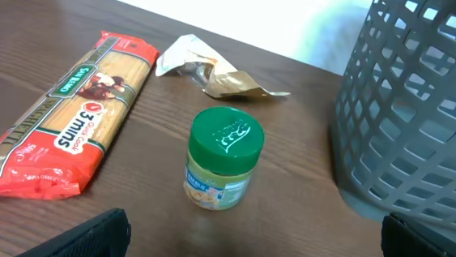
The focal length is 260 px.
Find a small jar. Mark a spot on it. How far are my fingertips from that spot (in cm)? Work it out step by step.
Where the fingertips would meet: at (252, 225), depth ≈ 9.5 cm
Small jar: at (225, 160), depth ≈ 21.1 cm
Forward = object depth - fingertip depth = 21.1 - 9.5 = 11.6 cm
Right of the fingertips ≈ -2.3 cm
Down from the fingertips ≈ -1.0 cm
Distance = √(forward² + right² + down²) = √(11.6² + (-2.3)² + (-1.0)²) = 11.9 cm
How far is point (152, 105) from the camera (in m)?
0.36
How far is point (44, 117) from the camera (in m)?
0.26
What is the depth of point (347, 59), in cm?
59.1
